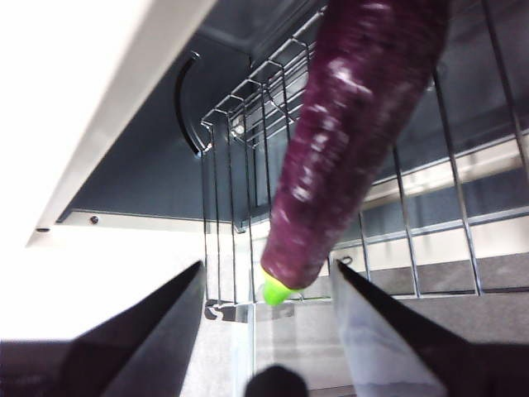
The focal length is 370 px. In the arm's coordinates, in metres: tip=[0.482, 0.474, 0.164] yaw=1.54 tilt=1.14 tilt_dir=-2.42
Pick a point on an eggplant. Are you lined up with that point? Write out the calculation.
Eggplant: pixel (355, 141)
Going straight down, the gripper lands at: (467, 294)
Error right in the picture ≈ 0.029 m, after correcting for the viewing angle (in raw pixels, the point is left of the landing spot)
Error up in the picture ≈ 0.045 m
Picture right, in the arm's axes = (cos(yaw), sin(yaw)) = (cos(1.54), sin(1.54)) = (0.031, 1.000)
Picture up, in the arm's axes = (-sin(yaw), cos(yaw)) = (-1.000, 0.031)
Move = error right × picture right + error up × picture up = 0.029 × (0.031, 1.000) + 0.045 × (-1.000, 0.031) = (-0.044, 0.030) m
New position = tip + move = (0.482, 0.474) + (-0.044, 0.030) = (0.438, 0.504) m
Distance to move = √((-0.044)² + 0.030²) = 0.053 m
Lined up (within 0.02 m)? 0.053 ≥ 0.02, so no
